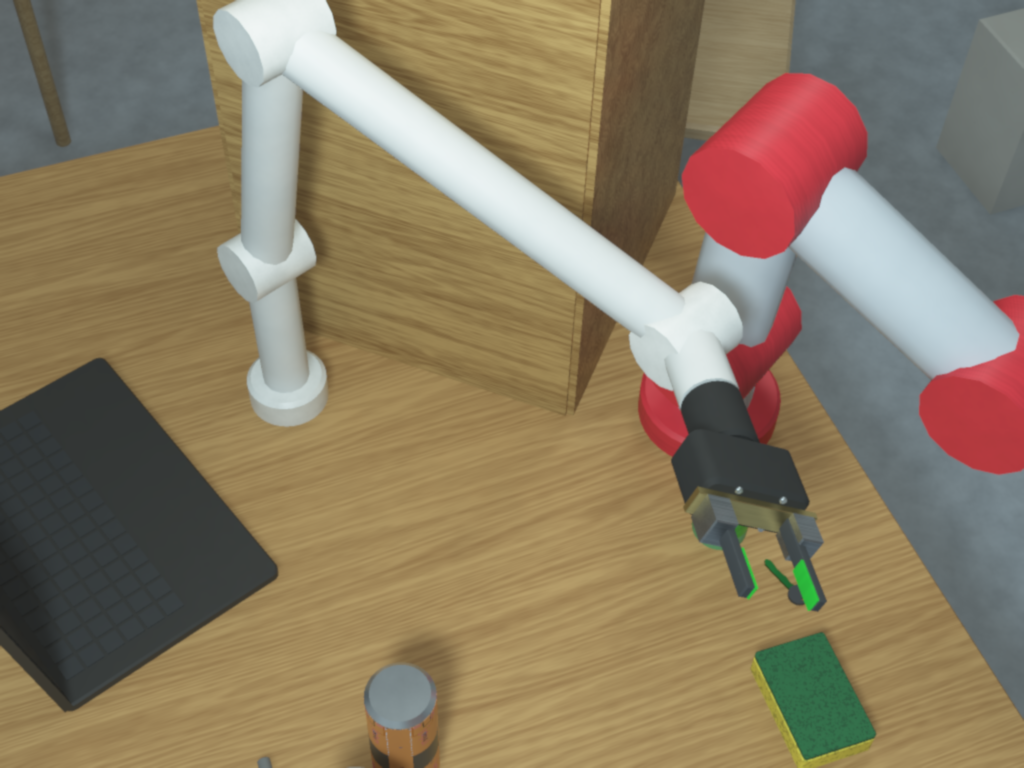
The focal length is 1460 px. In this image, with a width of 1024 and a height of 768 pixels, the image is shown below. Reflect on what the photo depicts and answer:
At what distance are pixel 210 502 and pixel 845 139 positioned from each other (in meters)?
0.63

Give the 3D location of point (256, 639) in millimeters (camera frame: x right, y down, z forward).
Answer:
(-216, 216, 1234)

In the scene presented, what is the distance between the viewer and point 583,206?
1.17 m

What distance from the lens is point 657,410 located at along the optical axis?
1.35 m

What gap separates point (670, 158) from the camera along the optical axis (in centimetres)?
146.4

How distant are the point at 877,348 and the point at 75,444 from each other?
4.933 feet

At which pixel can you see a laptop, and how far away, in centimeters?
[108,538], 127.8 centimeters

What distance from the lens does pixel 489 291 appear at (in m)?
1.29

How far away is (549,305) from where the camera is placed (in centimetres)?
127.2

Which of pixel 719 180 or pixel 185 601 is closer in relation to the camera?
pixel 719 180

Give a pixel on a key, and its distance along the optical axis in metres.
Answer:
(786, 583), 1.275 metres

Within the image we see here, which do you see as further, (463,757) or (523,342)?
(523,342)

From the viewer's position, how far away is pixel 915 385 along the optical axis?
7.872 feet

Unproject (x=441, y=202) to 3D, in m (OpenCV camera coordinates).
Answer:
(-0.059, -0.152, 1.225)

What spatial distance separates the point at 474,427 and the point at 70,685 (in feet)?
1.40

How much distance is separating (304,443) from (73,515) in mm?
215

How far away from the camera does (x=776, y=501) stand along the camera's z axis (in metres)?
0.94

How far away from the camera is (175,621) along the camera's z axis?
123.0 centimetres

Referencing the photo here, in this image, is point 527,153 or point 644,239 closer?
point 527,153
